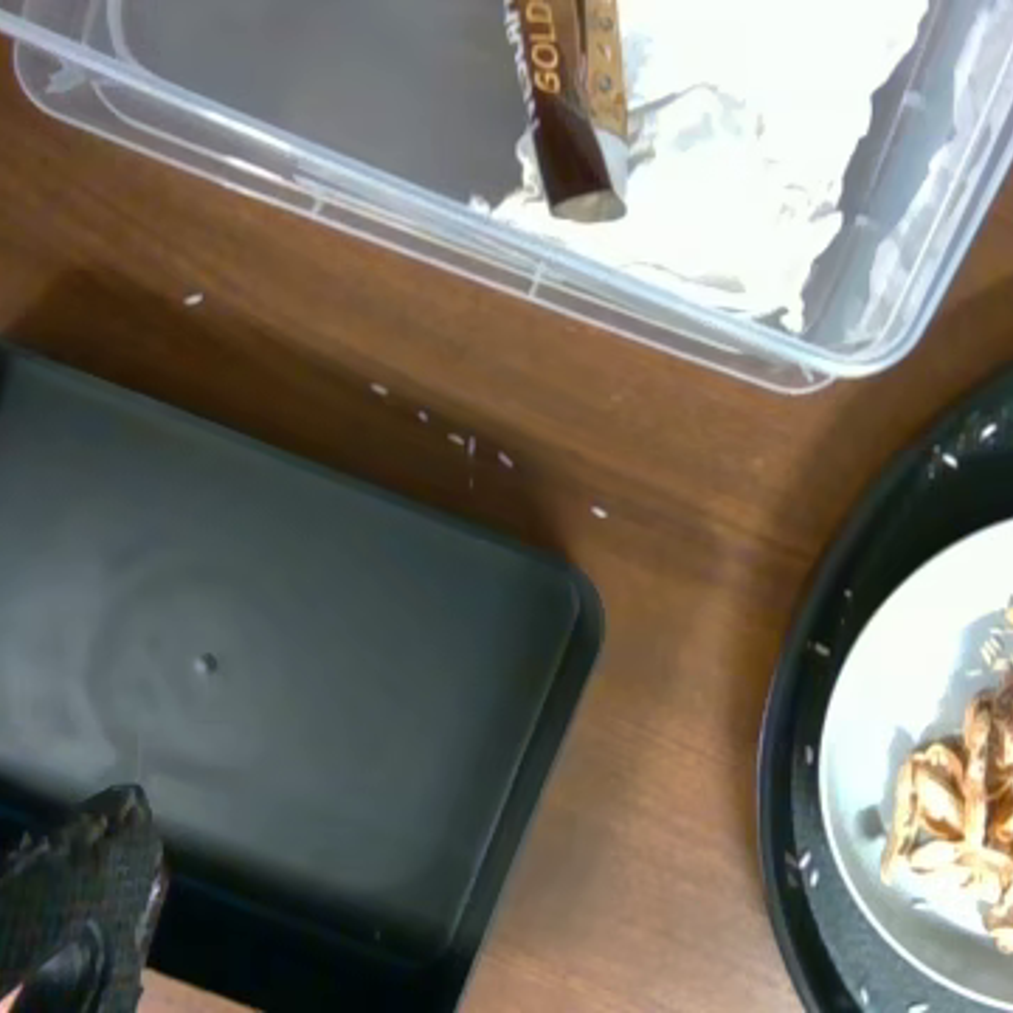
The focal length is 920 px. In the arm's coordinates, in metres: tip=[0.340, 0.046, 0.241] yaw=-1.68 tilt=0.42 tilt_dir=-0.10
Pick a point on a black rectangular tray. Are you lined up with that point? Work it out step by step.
Black rectangular tray: pixel (189, 665)
Going straight down, the gripper lands at: (614, 575)
Error right in the picture ≈ -0.162 m
Error up in the picture ≈ -0.037 m
Picture right, in the arm's axes = (cos(yaw), sin(yaw)) = (cos(-1.68), sin(-1.68)) = (-0.109, -0.994)
Picture up, in the arm's axes = (-sin(yaw), cos(yaw)) = (0.994, -0.109)
Move = error right · picture right + error up · picture up = -0.162 · (-0.109, -0.994) + (-0.037) · (0.994, -0.109) = (-0.019, 0.165) m
Goal = tip + move = (0.340, 0.046) + (-0.019, 0.165) = (0.321, 0.211) m
Length of the move = √((-0.019)² + 0.165²) = 0.166 m
Lined up (within 0.02 m)? 0.166 ≥ 0.02, so no
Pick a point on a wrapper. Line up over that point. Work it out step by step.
Wrapper: pixel (569, 99)
Going straight down, the gripper lands at: (614, 575)
Error right in the picture ≈ -0.015 m
Error up in the picture ≈ 0.156 m
Picture right, in the arm's axes = (cos(yaw), sin(yaw)) = (cos(-1.68), sin(-1.68)) = (-0.109, -0.994)
Picture up, in the arm's axes = (-sin(yaw), cos(yaw)) = (0.994, -0.109)
Move = error right · picture right + error up · picture up = -0.015 · (-0.109, -0.994) + 0.156 · (0.994, -0.109) = (0.157, -0.002) m
Goal = tip + move = (0.340, 0.046) + (0.157, -0.002) = (0.497, 0.044) m
Length of the move = √(0.157² + (-0.002)²) = 0.157 m
Lined up before moving (within 0.02 m)? 0.157 ≥ 0.02, so no
